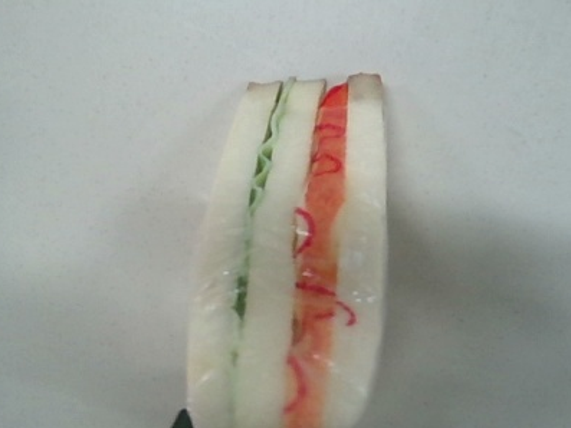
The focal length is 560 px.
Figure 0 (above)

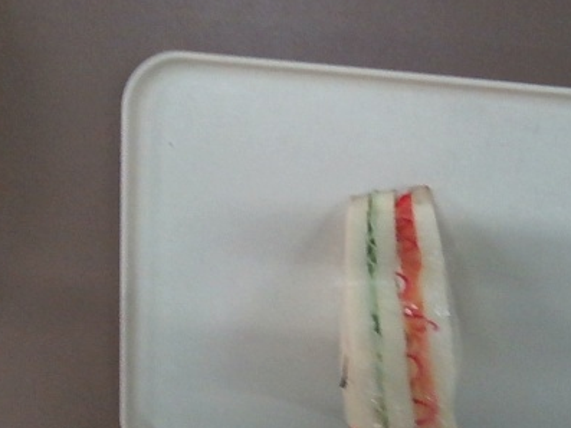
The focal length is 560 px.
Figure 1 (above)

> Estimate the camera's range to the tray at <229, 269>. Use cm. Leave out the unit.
34.5
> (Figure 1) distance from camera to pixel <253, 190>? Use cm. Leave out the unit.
33.4
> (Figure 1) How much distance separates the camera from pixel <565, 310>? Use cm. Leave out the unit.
32.0
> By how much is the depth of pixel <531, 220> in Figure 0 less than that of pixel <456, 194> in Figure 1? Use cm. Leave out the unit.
12.4
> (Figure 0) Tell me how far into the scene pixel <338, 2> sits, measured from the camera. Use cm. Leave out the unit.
19.0
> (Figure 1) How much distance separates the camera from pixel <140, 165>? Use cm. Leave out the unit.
34.0
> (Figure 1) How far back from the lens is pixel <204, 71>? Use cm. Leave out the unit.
32.6
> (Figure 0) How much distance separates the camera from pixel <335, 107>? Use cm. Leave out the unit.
17.4
